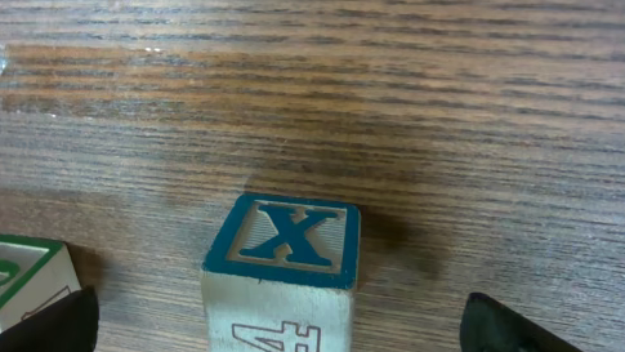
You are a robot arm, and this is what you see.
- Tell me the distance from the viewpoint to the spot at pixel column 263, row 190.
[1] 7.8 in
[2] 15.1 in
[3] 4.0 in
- [3] 4.0 in
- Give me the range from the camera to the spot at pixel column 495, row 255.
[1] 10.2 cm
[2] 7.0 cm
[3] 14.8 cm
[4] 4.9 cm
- [1] 10.2 cm
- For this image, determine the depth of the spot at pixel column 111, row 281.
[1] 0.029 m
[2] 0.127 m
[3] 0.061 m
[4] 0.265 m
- [2] 0.127 m
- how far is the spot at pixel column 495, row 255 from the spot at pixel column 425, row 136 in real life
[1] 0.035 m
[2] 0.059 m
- [1] 0.035 m
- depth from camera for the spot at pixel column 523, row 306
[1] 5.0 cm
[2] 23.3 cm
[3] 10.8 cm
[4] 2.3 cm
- [3] 10.8 cm
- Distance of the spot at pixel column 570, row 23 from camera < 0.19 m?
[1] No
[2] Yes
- [2] Yes
